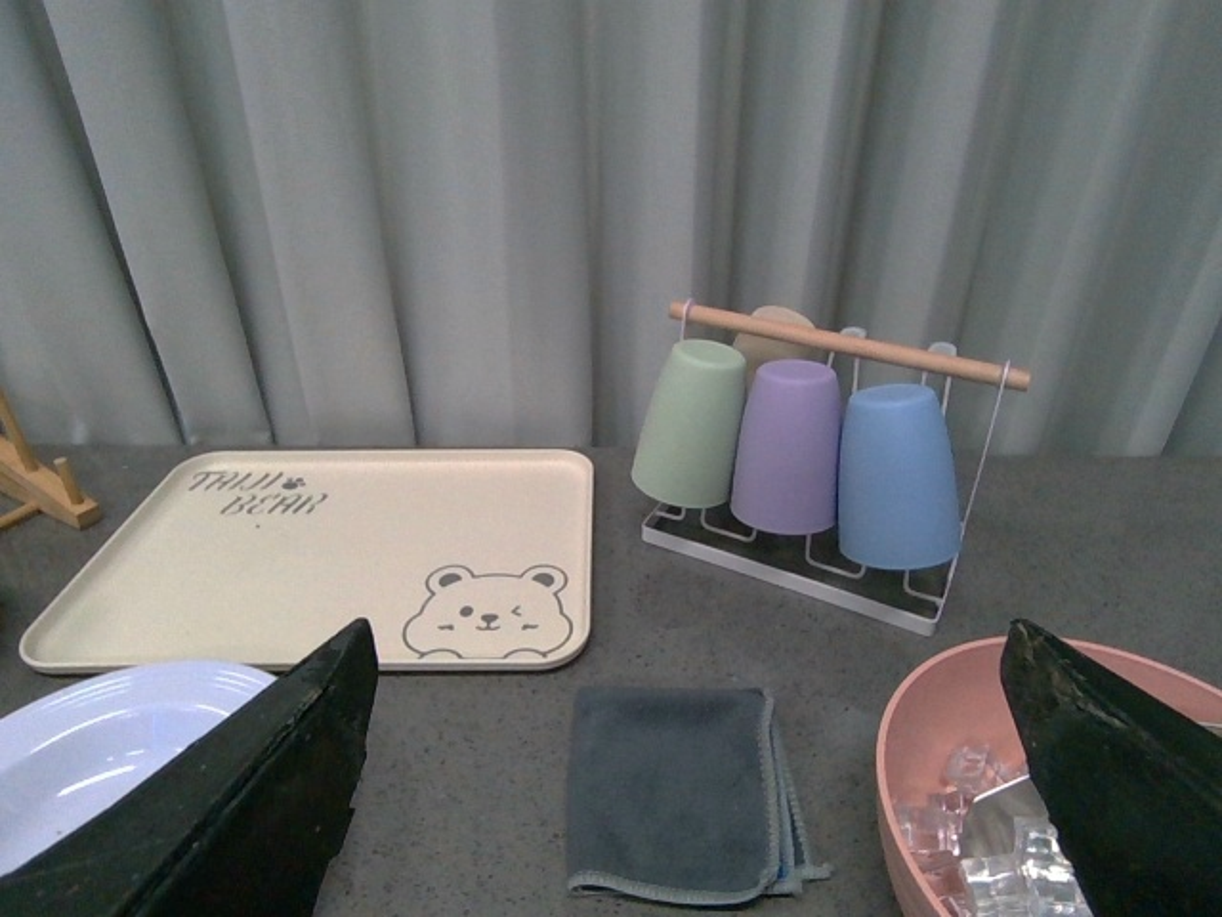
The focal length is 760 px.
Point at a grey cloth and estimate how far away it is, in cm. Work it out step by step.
Pixel: (678, 791)
Opposite edges: (566, 796), (797, 799)
Size in the image = sqrt((797 - 566)**2 + (799 - 796)**2) = 231 px
Actual size ~ 12.2 cm
Distance = focal length * actual size / size in the image = 760 * 12.2 / 231 = 40.1 cm
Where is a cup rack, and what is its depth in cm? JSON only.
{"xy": [879, 350], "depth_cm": 50.3}
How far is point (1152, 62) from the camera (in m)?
0.577
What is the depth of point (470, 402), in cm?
73.2
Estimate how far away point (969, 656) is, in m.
0.368
